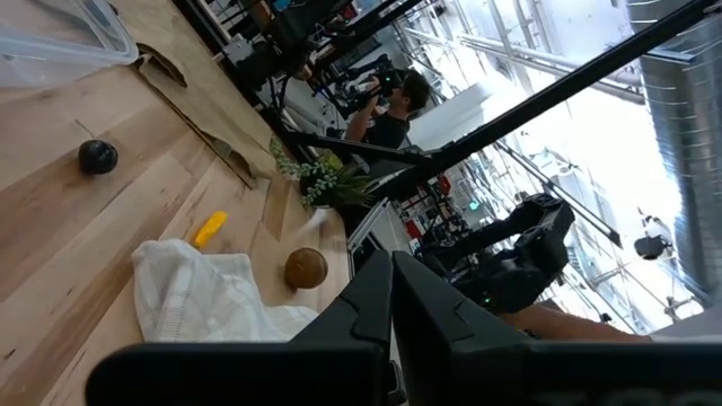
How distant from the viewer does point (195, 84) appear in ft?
1.68

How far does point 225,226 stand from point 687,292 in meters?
4.17

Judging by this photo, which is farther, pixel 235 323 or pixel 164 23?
pixel 164 23

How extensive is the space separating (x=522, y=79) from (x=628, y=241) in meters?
1.99

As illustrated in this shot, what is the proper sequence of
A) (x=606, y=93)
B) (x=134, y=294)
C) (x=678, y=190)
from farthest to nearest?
(x=606, y=93) > (x=678, y=190) > (x=134, y=294)

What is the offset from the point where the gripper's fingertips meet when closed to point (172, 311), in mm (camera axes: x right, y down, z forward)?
(-136, 50, 129)

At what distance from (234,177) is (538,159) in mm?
4340

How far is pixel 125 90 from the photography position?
0.37m

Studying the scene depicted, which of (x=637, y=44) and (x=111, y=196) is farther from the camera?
(x=637, y=44)

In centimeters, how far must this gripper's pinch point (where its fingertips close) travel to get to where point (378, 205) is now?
71.0

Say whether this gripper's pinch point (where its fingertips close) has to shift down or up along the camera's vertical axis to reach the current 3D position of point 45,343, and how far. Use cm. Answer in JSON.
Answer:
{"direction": "down", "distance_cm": 5.4}

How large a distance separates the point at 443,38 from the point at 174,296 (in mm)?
4769

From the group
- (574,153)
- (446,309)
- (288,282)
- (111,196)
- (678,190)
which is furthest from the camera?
(574,153)

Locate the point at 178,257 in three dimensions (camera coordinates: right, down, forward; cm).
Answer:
(-13.1, 3.6, 25.7)

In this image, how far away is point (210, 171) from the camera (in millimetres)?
432

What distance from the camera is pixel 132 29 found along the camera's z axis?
16.60 inches

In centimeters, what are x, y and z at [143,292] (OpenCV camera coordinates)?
(-14.7, 5.8, 24.4)

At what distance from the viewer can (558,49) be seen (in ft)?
11.21

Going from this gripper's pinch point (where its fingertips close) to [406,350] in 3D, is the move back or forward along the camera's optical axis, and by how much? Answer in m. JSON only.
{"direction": "back", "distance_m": 0.025}

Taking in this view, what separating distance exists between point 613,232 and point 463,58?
99.92 inches

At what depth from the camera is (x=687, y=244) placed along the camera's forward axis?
2711mm

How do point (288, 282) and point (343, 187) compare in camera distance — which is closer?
point (288, 282)

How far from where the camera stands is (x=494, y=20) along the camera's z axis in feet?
13.11

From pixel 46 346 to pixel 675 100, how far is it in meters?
2.76

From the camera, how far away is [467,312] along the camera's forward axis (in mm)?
68

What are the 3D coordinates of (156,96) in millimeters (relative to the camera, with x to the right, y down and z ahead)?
(-234, -124, 410)

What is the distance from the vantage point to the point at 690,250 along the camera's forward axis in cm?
272.8
